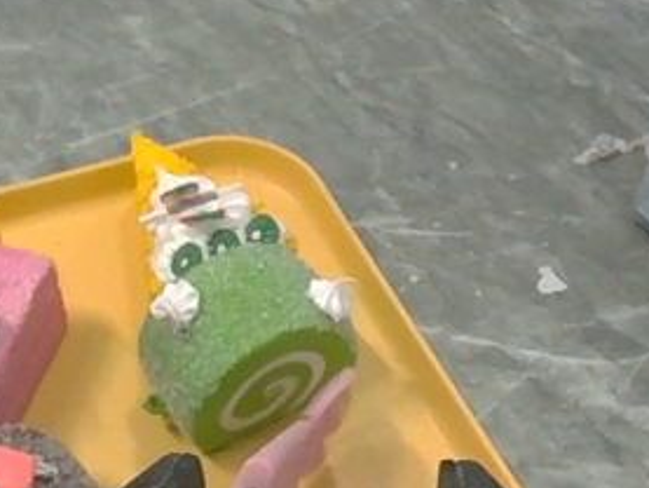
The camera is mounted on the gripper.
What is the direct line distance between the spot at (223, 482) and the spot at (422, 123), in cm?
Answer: 18.1cm.
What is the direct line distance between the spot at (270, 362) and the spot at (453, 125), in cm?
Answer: 16.9cm.
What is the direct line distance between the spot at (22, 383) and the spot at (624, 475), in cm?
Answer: 18.3cm.
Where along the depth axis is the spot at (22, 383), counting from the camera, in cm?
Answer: 29.3cm.
